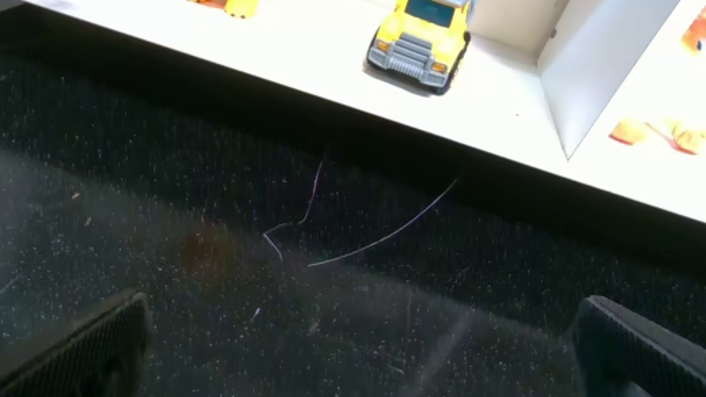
Q: What distance separates the yellow toy truck located at (426, 26) from the camera in centimeters?
A: 30.6 cm
Q: What's the distance from my viewpoint to the surface at (230, 214) in centimeters?
A: 30.8 cm
Q: Estimate depth: the surface at (425, 283). Use centimeters.
A: 30.5 cm
Q: Tell me which of the surface at (245, 196) and the surface at (117, 358) is more distant from the lens.
A: the surface at (245, 196)
Q: how far apart the surface at (429, 347) and the yellow toy truck located at (426, 26)
Use centimeters.
A: 21.3 cm
Q: how far the surface at (230, 214) from the surface at (425, 283)
Use centimeters.
A: 14.3 cm
Q: Okay, how far behind the surface at (429, 347) does the surface at (33, 127) sit in centimeters?
A: 5.3 cm
